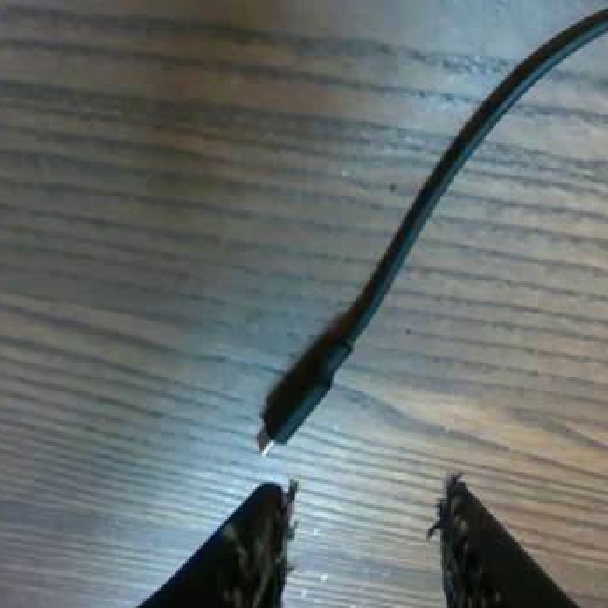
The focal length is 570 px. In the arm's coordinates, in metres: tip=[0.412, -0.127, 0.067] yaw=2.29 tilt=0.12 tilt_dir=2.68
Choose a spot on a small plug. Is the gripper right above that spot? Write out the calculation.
Small plug: at (303, 406)
Where the gripper would land: (341, 333)
Gap right in the picture ≈ -0.012 m
Gap up in the picture ≈ -0.023 m
Picture right, in the arm's axes = (cos(yaw), sin(yaw)) = (cos(2.29), sin(2.29)) = (-0.659, 0.752)
Picture up, in the arm's axes = (-sin(yaw), cos(yaw)) = (-0.752, -0.659)
Move = gap right × picture right + gap up × picture up = -0.012 × (-0.659, 0.752) + (-0.023) × (-0.752, -0.659) = (0.025, 0.006) m
Target = tip + move = (0.412, -0.127) + (0.025, 0.006) = (0.437, -0.121) m
Distance to move = √(0.025² + 0.006²) = 0.026 m
Lined up (within 0.02 m)? 0.026 ≥ 0.02, so no
